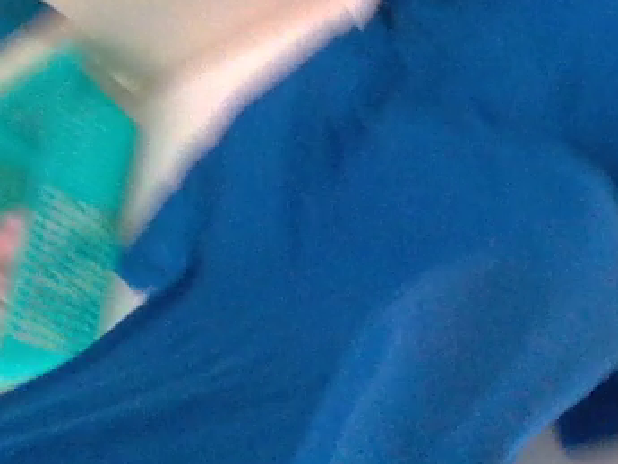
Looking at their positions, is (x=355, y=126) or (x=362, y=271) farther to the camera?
(x=355, y=126)

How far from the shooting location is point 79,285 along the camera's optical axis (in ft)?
2.25

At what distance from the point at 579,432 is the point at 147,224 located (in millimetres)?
455

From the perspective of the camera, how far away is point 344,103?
529 mm

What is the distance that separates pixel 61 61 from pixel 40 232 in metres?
0.18

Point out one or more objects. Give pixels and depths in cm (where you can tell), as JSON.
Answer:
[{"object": "t-shirt", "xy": [405, 258], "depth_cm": 42.1}, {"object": "basket", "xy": [11, 240]}]

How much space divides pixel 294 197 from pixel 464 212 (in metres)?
0.16

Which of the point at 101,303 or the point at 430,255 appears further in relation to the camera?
the point at 101,303

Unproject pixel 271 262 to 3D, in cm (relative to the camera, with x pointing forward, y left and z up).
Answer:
(50.8, 2.6, -2.2)

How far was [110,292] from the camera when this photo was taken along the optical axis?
0.71m

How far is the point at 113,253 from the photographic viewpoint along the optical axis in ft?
2.38

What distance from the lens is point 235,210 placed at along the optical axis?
567mm

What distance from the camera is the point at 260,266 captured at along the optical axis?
0.51 m

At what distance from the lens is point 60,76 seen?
753 mm

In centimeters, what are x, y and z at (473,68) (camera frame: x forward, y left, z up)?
(46.4, -10.9, 10.8)

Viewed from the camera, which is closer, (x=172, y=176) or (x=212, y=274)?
(x=212, y=274)

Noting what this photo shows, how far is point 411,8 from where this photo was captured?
52.6cm

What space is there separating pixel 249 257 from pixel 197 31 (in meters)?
0.29
